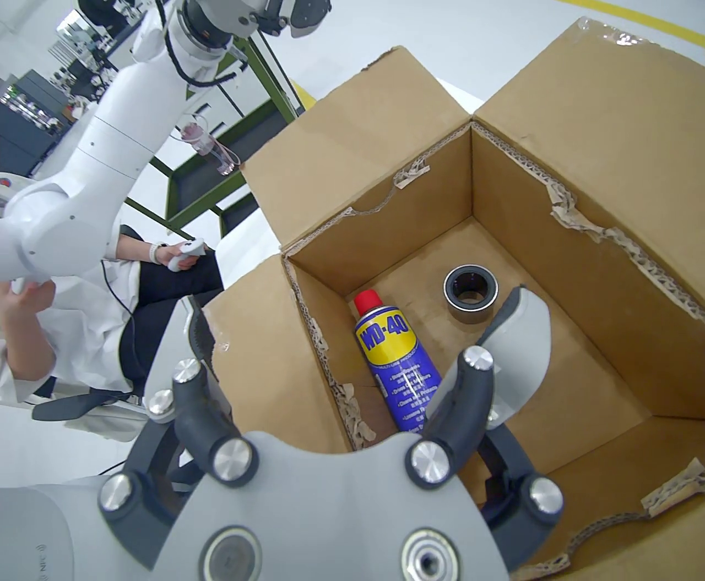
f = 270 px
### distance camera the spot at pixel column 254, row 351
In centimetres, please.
24.4 cm

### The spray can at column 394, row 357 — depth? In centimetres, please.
27.8 cm

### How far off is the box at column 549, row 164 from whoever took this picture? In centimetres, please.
18.9 cm

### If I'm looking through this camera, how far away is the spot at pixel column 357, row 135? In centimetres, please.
26.7 cm

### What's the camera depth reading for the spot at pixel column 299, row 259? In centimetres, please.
29.0 cm

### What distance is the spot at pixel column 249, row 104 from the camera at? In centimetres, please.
141.6 cm

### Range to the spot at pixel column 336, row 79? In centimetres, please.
181.6 cm

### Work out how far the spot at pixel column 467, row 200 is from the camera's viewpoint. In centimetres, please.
33.7 cm

